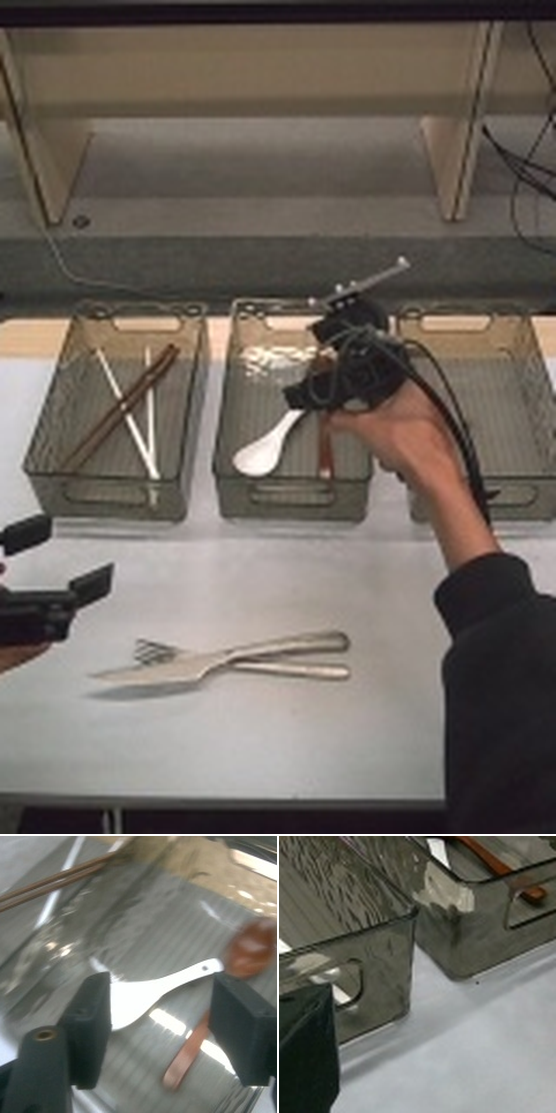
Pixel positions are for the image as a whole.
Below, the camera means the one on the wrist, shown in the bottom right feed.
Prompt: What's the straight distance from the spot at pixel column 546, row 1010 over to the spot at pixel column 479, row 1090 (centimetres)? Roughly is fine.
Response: 7 cm

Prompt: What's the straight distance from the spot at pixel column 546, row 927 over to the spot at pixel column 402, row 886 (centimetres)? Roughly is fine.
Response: 10 cm

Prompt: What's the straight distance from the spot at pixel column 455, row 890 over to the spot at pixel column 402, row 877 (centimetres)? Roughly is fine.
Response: 6 cm

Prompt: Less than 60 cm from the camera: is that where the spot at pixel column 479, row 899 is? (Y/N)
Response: Y

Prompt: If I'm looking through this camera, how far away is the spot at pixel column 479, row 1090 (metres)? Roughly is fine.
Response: 0.25 m

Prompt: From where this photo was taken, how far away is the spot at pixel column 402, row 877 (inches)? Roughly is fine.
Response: 12 in

